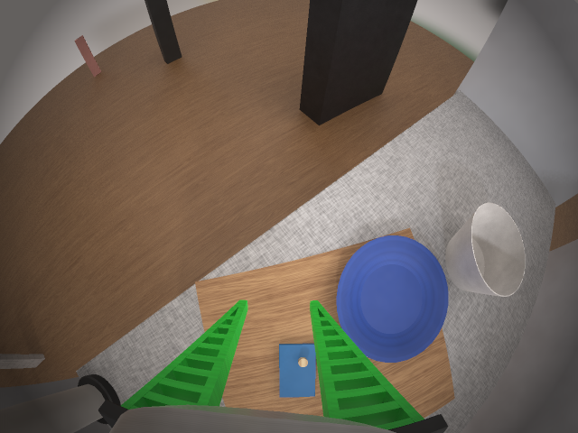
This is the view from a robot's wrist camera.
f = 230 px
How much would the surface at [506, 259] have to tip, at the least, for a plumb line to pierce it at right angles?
76 deg
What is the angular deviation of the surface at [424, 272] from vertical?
64 deg
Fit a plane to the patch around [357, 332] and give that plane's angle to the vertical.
61 deg
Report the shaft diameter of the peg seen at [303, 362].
0.012 meters
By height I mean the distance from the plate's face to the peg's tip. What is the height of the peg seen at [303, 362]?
0.010 meters
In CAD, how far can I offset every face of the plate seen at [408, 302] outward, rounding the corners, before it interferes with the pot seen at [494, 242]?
0.022 meters
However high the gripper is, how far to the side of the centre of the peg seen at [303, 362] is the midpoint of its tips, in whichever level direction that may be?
0.081 meters
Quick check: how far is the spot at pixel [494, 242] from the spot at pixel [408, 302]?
0.215 meters
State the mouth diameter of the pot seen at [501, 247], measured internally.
0.147 meters
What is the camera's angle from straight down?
23 deg
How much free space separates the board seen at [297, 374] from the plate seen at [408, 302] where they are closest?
0.040 meters
